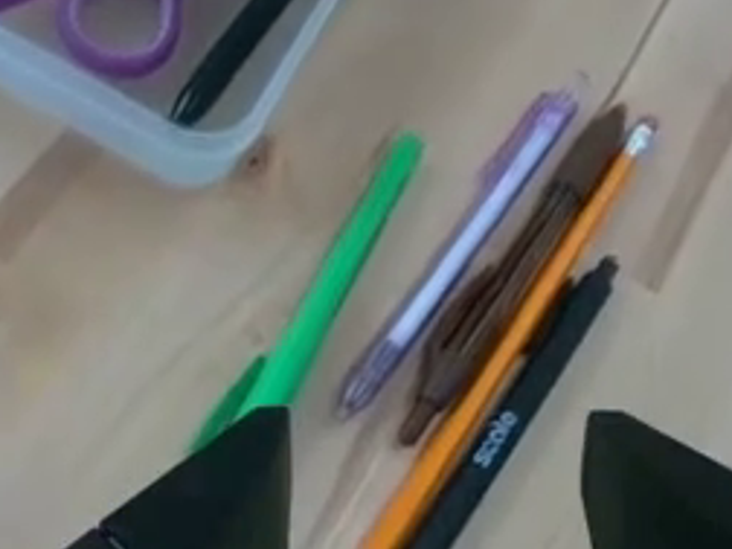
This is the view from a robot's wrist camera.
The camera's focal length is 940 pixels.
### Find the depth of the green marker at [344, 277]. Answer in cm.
28.8 cm

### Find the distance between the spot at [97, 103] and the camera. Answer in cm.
25.6 cm

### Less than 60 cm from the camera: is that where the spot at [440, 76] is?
yes

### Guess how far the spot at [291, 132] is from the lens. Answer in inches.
12.1 in

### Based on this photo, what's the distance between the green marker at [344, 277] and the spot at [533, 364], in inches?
2.6 in

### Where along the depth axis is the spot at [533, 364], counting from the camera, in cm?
29.7 cm

